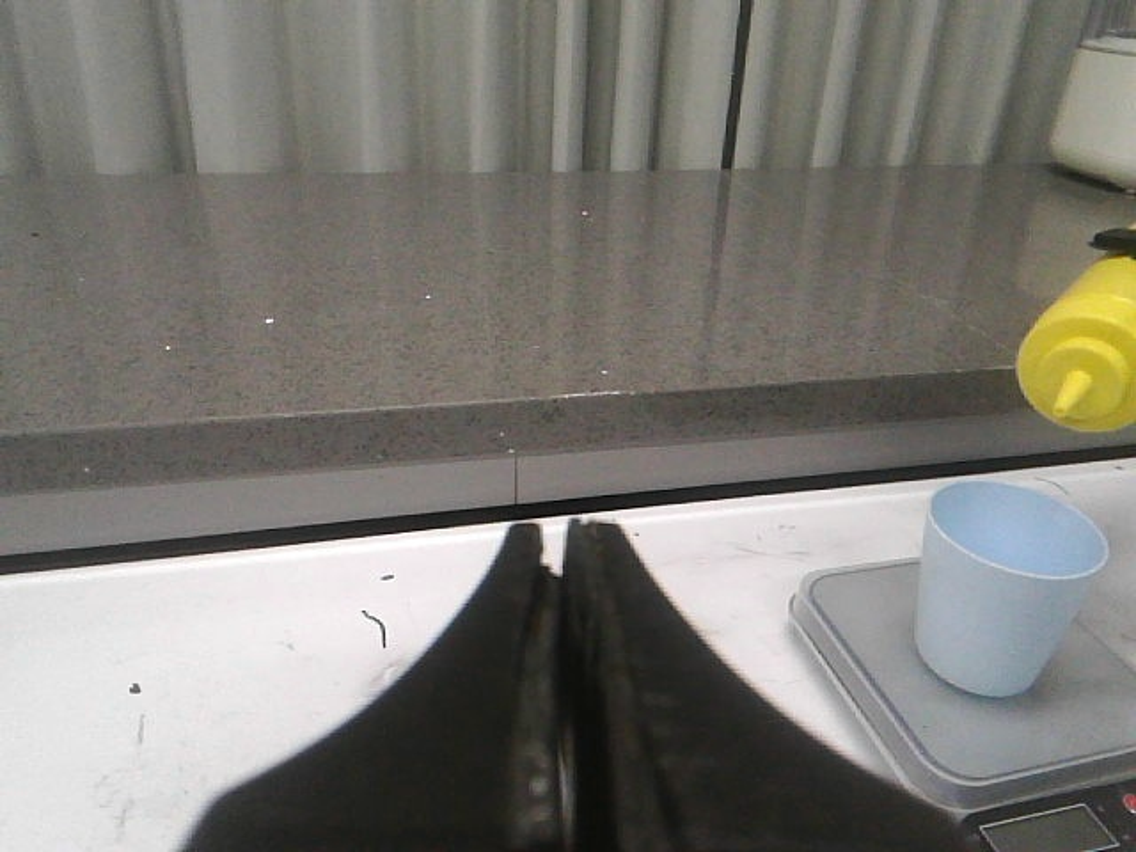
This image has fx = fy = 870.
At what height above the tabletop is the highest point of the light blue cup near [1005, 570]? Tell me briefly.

It reaches 12.2 centimeters.

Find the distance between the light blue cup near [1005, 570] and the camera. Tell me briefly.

The camera is 37.3 centimeters from the light blue cup near [1005, 570].

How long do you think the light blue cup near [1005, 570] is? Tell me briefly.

I'd guess 10.1 centimeters.

